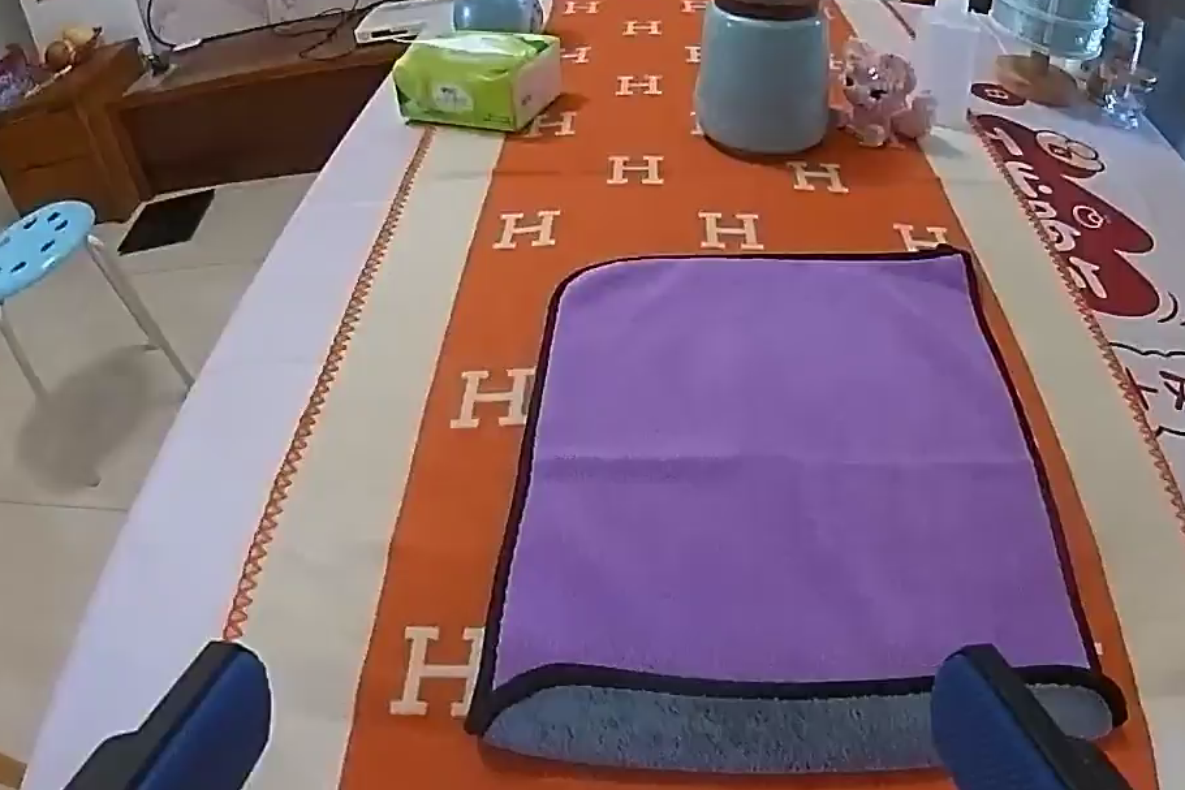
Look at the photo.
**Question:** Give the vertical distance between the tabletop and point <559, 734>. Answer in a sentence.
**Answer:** It's 1.7 cm up.

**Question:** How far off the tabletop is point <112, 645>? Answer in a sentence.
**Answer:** It's 0.0 cm up.

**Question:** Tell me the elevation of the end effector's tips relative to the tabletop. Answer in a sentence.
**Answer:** The tips are 22.1 cm up.

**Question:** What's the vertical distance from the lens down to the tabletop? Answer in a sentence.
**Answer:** The camera is at 34.1 cm.

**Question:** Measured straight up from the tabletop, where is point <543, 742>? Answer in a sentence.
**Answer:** It's 1.6 cm up.

